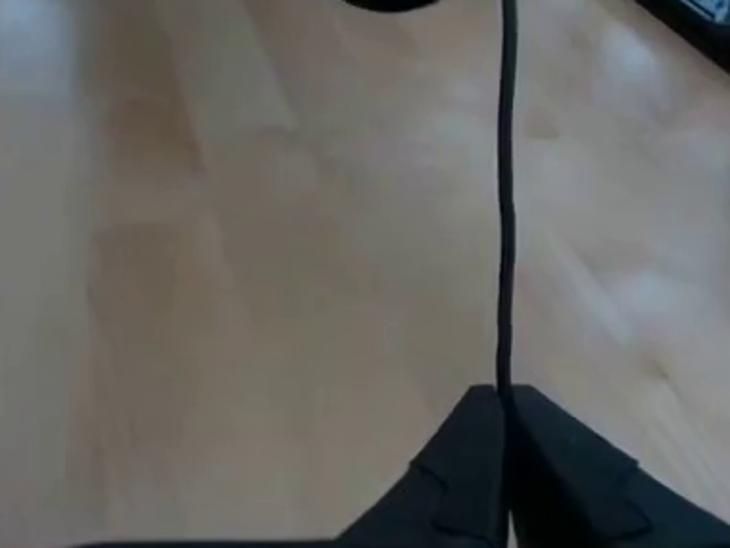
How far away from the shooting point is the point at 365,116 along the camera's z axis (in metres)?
0.30

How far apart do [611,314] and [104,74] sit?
241 mm

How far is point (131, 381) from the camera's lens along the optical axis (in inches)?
7.19

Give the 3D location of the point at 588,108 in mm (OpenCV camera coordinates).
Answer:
(122, -90, 332)

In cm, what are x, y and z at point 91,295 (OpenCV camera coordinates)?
(-8.3, 0.7, 20.4)

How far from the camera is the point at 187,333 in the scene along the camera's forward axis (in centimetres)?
19.6

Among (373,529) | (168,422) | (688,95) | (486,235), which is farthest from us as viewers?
(688,95)

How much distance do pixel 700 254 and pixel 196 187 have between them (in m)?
0.21

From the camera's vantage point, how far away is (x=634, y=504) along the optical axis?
0.06m

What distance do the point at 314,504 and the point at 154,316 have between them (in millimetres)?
79

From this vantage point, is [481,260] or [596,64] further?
[596,64]

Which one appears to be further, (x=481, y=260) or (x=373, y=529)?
(x=481, y=260)

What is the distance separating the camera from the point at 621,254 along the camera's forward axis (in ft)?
0.81

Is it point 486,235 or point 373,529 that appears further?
point 486,235

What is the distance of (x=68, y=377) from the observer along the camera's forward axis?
0.18 meters

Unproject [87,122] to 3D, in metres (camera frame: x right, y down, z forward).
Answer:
(-0.110, -0.061, 0.269)

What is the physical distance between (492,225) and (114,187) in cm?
14.2

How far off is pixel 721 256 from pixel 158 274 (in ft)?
0.73

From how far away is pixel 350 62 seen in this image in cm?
33.3

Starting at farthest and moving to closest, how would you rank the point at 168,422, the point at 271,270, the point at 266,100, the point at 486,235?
the point at 266,100 > the point at 486,235 > the point at 271,270 > the point at 168,422

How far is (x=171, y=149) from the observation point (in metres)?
0.26

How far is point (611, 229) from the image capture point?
0.26 meters

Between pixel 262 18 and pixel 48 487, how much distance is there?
27.5 cm
